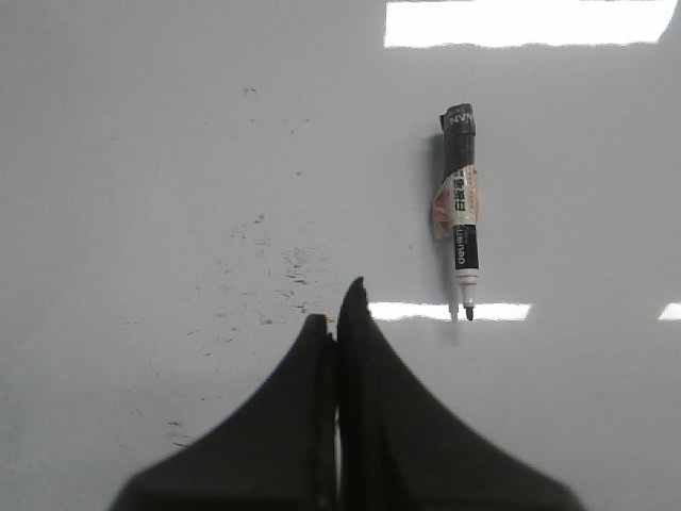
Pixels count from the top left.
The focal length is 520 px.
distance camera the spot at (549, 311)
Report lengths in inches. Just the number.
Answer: 13.3
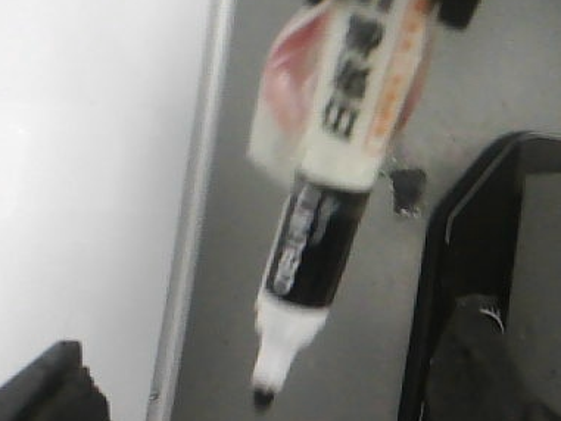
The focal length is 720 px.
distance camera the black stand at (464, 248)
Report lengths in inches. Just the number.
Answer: 37.1
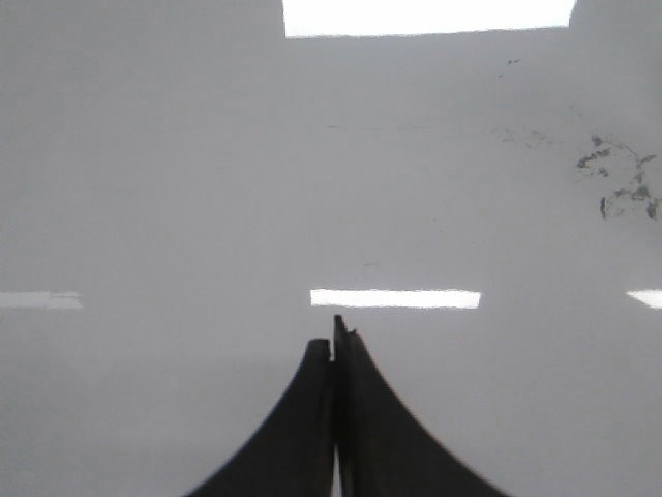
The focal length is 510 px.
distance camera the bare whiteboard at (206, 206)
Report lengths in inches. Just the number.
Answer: 13.9
